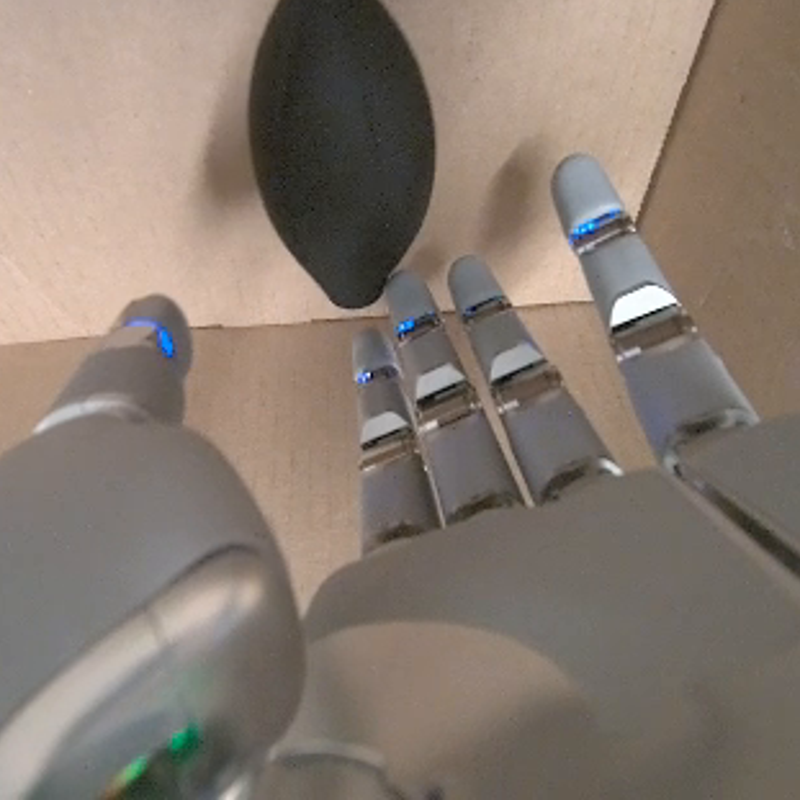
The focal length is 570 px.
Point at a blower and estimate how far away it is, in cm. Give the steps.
Position in the image: (338, 88)
Edges: (250, 91), (425, 91)
Size in the image = 425 - 250 = 175 px
Real size ~ 4.7 cm
Distance from the camera = focal length * real size / size in the image = 570 * 4.7 / 175 = 15.3 cm
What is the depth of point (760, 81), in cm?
15.8
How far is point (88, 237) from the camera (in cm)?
21.6
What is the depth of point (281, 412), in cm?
22.3
